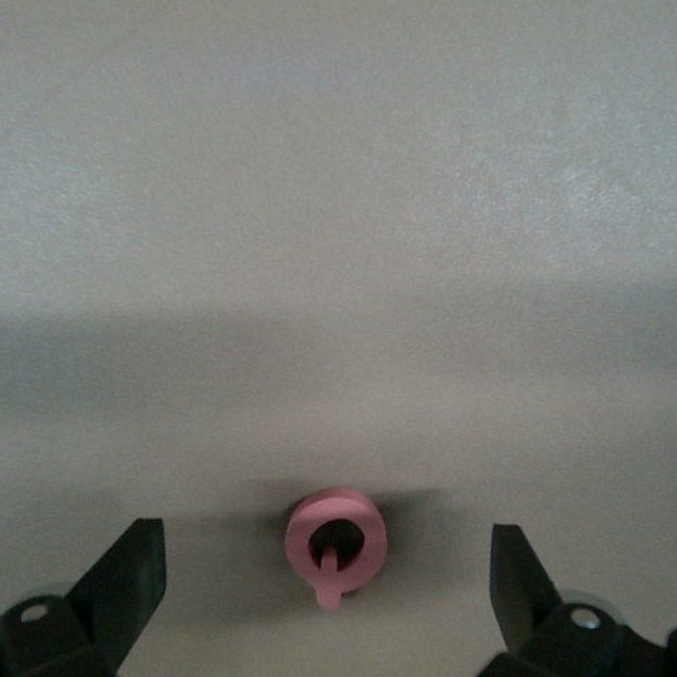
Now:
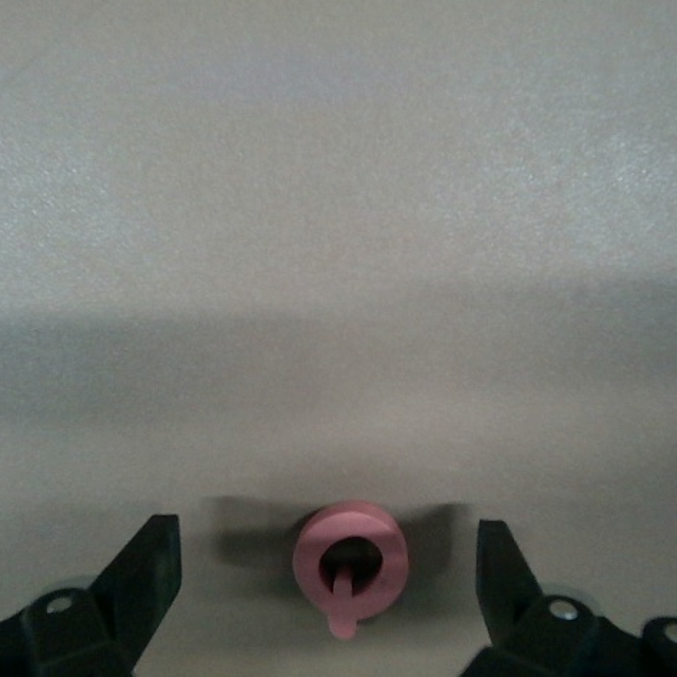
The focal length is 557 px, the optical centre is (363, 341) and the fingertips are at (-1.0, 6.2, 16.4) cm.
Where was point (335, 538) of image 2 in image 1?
[322, 520]
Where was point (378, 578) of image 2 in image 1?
[360, 555]
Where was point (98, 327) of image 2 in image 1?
[109, 333]
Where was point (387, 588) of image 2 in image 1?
[368, 564]
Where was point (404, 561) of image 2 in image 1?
[383, 540]
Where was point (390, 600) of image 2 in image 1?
[370, 574]
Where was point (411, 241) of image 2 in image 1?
[389, 259]
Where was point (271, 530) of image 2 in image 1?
[263, 513]
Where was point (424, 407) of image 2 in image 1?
[402, 404]
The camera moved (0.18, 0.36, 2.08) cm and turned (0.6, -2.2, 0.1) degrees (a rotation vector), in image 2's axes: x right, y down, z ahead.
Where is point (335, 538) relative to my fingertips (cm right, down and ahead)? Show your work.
Match in image 1: (322, 520)
Lens distortion: small
With the camera's turn undone = (322, 520) rotated by (-0.6, 2.2, -0.1) degrees = (344, 526)
Parallax in y = 526 − 538 = -12 px
Pixels from centre = 526 − 341 = 185 px
Depth = (focal length × move down − pixels from centre × move ahead) / parallax = (557 × 0.36 − 185 × 2.08) / (-12) = (200.52 − 384.8) / (-12) = -184.28 / (-12) = 15.4 cm
Right of the camera = (x − centre x) × depth / focal length = (335 − 363) × 15.4 / 557 = -0.8 cm
Down from the camera = (y − centre y) × depth / focal length = (538 − 341) × 15.4 / 557 = 5.4 cm
Offset = (right, down, depth) − fingertips = (-0.8, 5.4, 15.4) − (-1.0, 6.2, 16.4) = (0.2, -0.8, -1.0) cm
Between the fingers? yes
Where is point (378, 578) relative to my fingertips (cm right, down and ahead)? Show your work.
Match in image 1: (360, 555)
Lens distortion: small
With the camera's turn undone = (360, 555) rotated by (-0.6, 2.2, -0.1) degrees = (382, 562)
Parallax in y = 562 − 578 = -16 px
Pixels from centre = 562 − 341 = 221 px
Depth = (focal length × move down − pixels from centre × move ahead) / parallax = (557 × 0.36 − 221 × 2.08) / (-16) = (200.52 − 459.68) / (-16) = -259.16 / (-16) = 16.2 cm
Right of the camera = (x − centre x) × depth / focal length = (378 − 363) × 16.2 / 557 = 0.4 cm
Down from the camera = (y − centre y) × depth / focal length = (578 − 341) × 16.2 / 557 = 6.9 cm
Offset = (right, down, depth) − fingertips = (0.4, 6.9, 16.2) − (-1.0, 6.2, 16.4) = (1.4, 0.7, -0.2) cm
Between the fingers? yes
